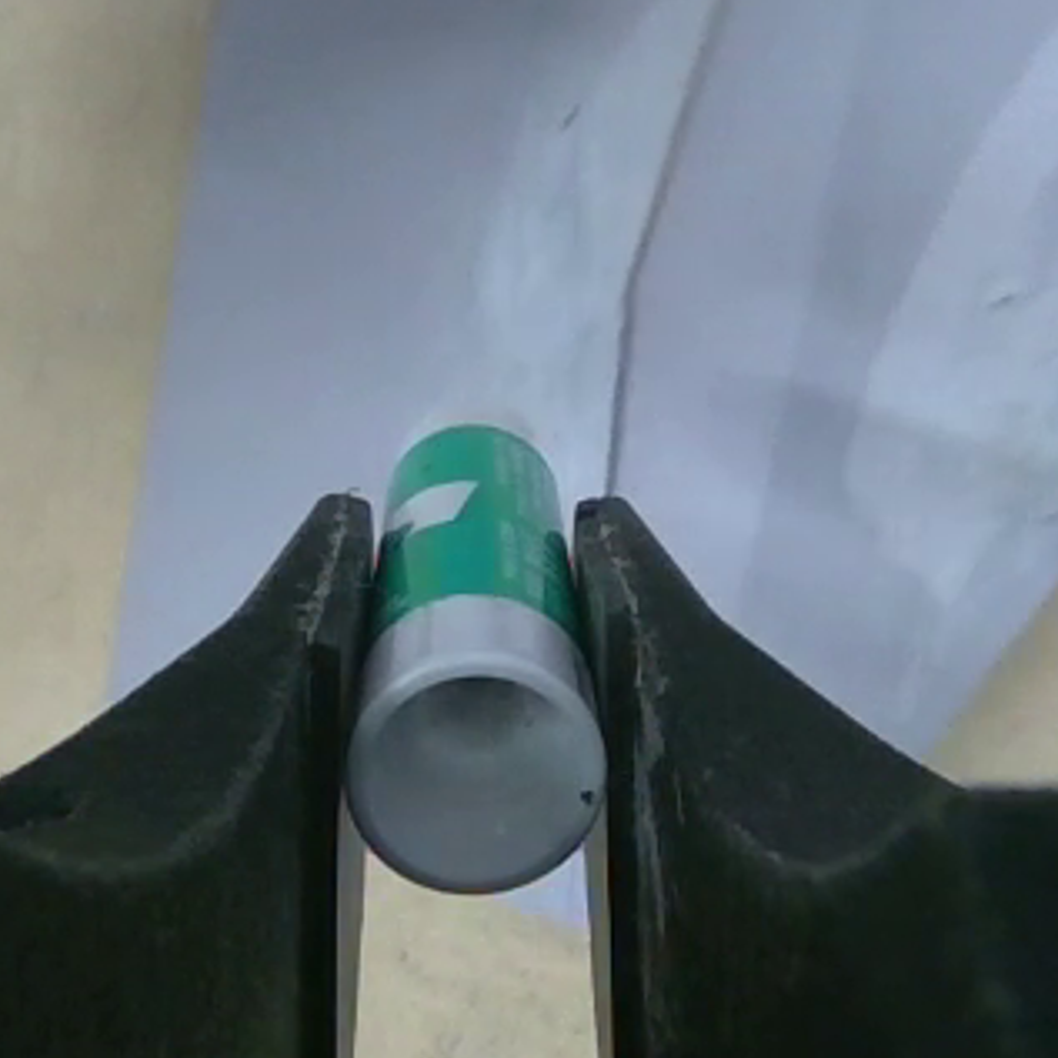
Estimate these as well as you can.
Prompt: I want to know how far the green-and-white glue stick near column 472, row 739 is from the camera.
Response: 110 millimetres

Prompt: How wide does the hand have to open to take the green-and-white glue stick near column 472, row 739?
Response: 17 millimetres

